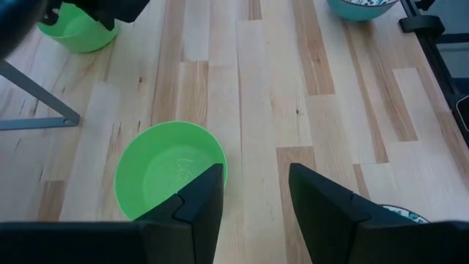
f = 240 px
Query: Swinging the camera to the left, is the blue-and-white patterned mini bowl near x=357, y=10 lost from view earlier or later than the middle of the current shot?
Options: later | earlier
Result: earlier
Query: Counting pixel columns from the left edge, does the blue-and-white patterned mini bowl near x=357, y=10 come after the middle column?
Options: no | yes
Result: yes
